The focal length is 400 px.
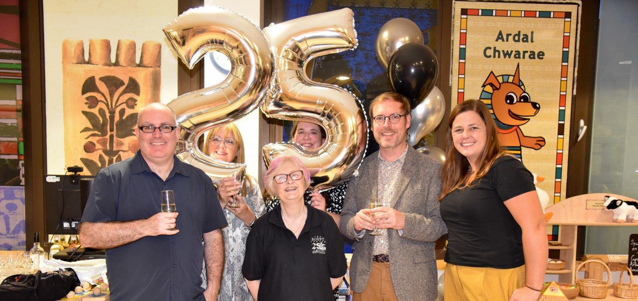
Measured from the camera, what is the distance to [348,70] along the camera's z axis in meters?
3.31

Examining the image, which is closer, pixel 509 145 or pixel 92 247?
pixel 92 247

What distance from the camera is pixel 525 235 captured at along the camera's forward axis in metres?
1.62

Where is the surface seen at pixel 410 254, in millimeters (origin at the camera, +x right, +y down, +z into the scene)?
(433, 490, 1871)

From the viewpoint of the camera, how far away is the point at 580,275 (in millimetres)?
3449

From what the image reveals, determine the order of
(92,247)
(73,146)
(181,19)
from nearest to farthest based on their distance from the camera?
1. (92,247)
2. (181,19)
3. (73,146)

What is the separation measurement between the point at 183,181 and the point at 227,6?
1.91m

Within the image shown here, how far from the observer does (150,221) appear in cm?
148

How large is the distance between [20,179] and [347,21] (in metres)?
2.96

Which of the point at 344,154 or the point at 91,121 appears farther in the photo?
the point at 91,121

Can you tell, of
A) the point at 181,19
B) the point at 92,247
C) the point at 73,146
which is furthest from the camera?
the point at 73,146

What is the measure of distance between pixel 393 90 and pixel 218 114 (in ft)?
3.18

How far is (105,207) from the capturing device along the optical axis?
1.54 m

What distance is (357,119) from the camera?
210 cm

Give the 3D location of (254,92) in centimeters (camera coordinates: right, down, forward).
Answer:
(-32, -29, 200)

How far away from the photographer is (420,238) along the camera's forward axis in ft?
6.01

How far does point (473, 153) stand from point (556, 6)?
2.41 m

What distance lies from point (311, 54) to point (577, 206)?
2471 millimetres

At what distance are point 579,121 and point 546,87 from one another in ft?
1.33

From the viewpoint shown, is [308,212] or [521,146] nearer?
[308,212]

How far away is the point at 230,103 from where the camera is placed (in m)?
1.99

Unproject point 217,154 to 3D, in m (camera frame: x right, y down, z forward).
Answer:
(-0.57, 0.02, 2.24)

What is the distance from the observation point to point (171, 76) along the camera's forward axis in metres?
3.20
